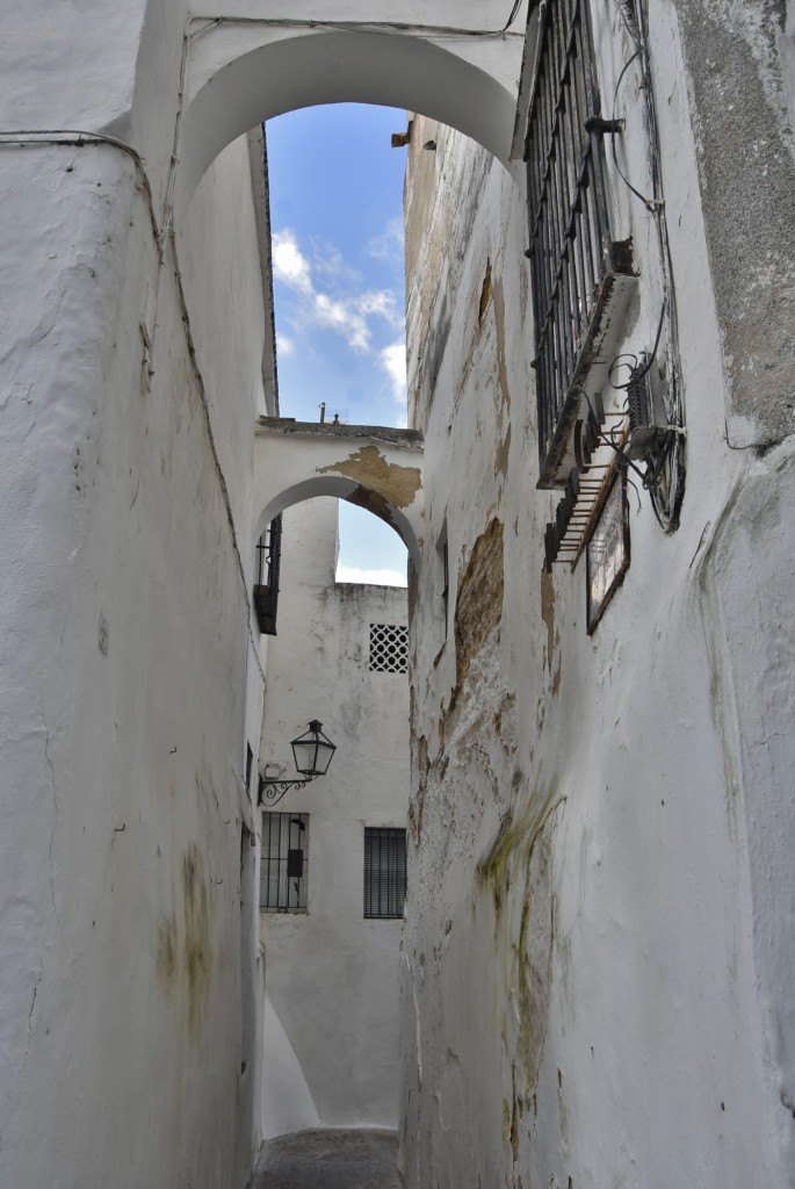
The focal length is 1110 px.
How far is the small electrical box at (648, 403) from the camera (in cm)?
292.8
